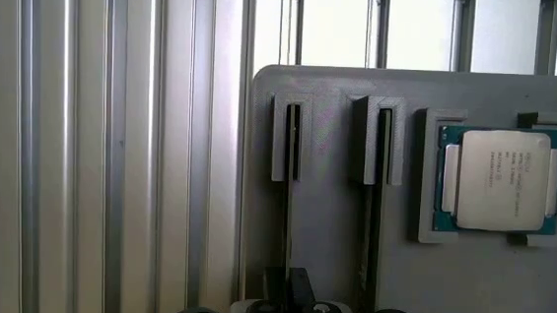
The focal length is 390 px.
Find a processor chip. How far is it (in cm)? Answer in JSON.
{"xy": [505, 163], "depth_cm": 16.0}
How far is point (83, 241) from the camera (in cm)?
18.4
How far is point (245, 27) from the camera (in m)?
0.180
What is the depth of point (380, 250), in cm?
16.4
